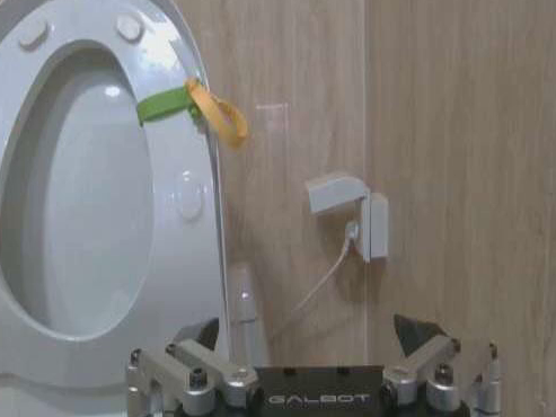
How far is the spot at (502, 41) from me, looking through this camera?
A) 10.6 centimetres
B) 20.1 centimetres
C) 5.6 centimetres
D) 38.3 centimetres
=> D) 38.3 centimetres
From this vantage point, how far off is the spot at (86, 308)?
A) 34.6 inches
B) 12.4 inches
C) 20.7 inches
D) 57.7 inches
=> C) 20.7 inches
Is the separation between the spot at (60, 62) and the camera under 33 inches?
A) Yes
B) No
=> A) Yes
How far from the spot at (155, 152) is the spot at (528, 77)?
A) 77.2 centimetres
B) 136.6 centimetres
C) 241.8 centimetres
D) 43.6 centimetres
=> D) 43.6 centimetres
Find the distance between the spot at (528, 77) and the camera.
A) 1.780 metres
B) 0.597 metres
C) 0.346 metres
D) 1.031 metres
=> C) 0.346 metres
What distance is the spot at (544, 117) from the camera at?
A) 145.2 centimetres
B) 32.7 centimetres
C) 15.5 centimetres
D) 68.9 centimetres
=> B) 32.7 centimetres
